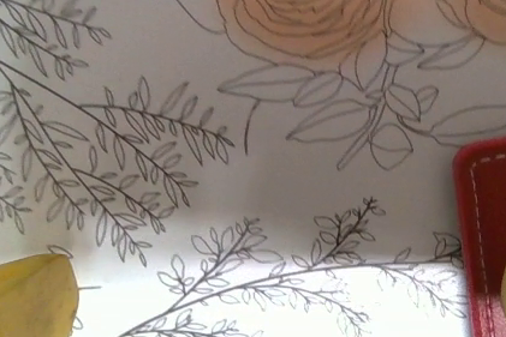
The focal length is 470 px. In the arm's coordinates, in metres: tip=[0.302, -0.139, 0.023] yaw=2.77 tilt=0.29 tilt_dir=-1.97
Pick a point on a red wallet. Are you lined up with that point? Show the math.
Red wallet: at (489, 167)
Going straight down, the gripper lands at: (305, 248)
Gap right in the picture: about 0.038 m
Gap up in the picture: about 0.020 m
Picture right, in the arm's axes = (cos(yaw), sin(yaw)) = (cos(2.77), sin(2.77)) = (-0.932, 0.363)
Picture up, in the arm's axes = (-sin(yaw), cos(yaw)) = (-0.363, -0.932)
Move = gap right * picture right + gap up * picture up = 0.038 * (-0.932, 0.363) + 0.020 * (-0.363, -0.932) = (-0.043, -0.005) m
Target = tip + move = (0.302, -0.139) + (-0.043, -0.005) = (0.259, -0.144) m
Distance to move = sqrt((-0.043)^2 + (-0.005)^2) = 0.043 m
Lined up (within 0.02 m)? 0.043 >= 0.02, so no
